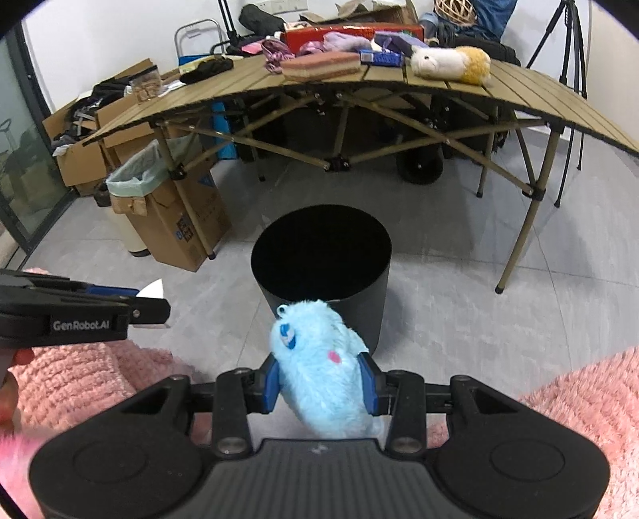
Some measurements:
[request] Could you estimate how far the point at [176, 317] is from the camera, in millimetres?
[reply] around 744 millimetres
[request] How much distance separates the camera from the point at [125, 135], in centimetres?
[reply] around 94.4 centimetres
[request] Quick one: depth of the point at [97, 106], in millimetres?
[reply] around 874 millimetres
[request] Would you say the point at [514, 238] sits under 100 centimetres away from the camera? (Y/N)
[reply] Y
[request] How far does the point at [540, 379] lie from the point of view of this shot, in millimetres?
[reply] around 511 millimetres
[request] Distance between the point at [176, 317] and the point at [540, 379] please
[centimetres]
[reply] around 92.9 centimetres
